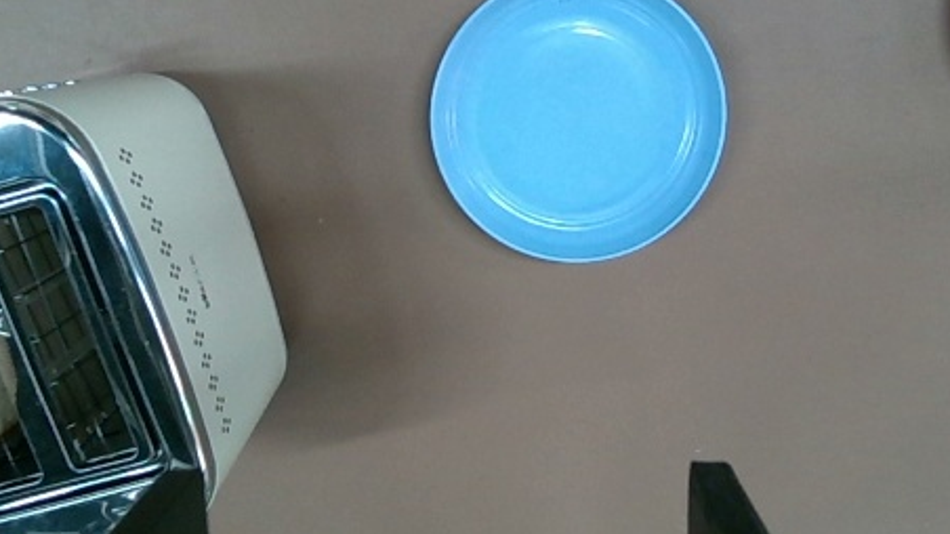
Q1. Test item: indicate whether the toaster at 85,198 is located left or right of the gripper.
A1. left

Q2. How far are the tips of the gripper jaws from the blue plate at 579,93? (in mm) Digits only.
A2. 416

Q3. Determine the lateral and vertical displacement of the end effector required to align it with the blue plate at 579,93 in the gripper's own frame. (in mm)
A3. 60 to the right; 83 up

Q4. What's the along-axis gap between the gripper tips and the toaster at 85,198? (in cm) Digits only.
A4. 22.9

